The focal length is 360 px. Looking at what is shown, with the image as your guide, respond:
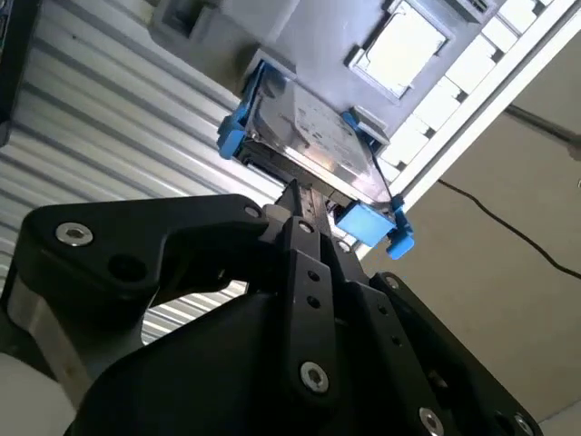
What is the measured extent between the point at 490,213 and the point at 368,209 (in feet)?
4.191

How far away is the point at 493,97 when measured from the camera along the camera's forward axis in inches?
12.23

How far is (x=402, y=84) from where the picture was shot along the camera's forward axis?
0.285 m

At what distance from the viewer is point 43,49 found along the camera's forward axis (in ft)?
0.951

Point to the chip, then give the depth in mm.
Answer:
[400, 46], 271 mm

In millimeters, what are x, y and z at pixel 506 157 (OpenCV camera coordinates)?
(709, -192, 1164)

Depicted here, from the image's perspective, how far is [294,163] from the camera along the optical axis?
0.179 m

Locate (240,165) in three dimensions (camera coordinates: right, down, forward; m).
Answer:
(-0.047, -0.049, 0.346)

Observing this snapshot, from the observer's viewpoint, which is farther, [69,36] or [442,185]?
[442,185]

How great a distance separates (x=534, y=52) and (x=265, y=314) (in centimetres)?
33.1

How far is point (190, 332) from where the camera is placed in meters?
0.072

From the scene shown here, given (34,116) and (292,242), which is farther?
(34,116)

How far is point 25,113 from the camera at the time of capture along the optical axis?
318 millimetres

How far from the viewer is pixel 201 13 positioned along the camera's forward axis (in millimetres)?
258

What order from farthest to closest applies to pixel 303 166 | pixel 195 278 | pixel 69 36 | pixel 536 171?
pixel 536 171 > pixel 69 36 > pixel 303 166 > pixel 195 278

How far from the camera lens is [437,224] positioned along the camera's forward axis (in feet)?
4.281

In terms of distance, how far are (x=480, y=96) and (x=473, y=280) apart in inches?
52.63

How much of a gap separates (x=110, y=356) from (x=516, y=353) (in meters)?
2.114

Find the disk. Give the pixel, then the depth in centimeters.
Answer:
[309,136], 20.4 centimeters
